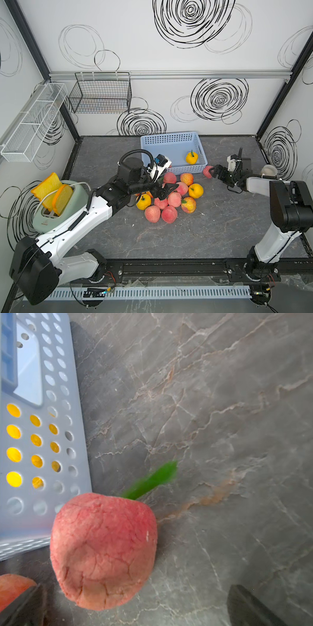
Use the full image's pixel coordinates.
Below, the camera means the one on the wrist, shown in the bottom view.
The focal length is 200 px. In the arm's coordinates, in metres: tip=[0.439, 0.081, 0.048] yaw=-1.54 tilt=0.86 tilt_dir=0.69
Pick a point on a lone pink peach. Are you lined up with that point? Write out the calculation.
Lone pink peach: pixel (104, 551)
Where the gripper would land if it went straight down: (172, 577)
Gap right in the image ≈ -0.013 m
Gap up in the image ≈ 0.018 m
Image right, in the arm's axes = (cos(yaw), sin(yaw)) = (cos(-1.54), sin(-1.54)) = (0.031, -1.000)
Image up, in the arm's axes = (-sin(yaw), cos(yaw)) = (1.000, 0.031)
Move = gap right × image right + gap up × image up = -0.013 × (0.031, -1.000) + 0.018 × (1.000, 0.031) = (0.018, 0.014) m
Target = tip + move = (0.439, 0.081) + (0.018, 0.014) = (0.457, 0.095) m
Length of the move = √(0.018² + 0.014²) = 0.023 m
Lined up (within 0.02 m)? 0.023 ≥ 0.02, so no
